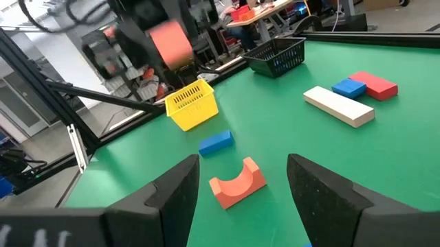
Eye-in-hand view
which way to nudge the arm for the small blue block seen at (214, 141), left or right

The small blue block seen at (214, 141) lies to the gripper's left.

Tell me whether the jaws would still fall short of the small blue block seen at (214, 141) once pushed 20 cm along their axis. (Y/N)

Y.

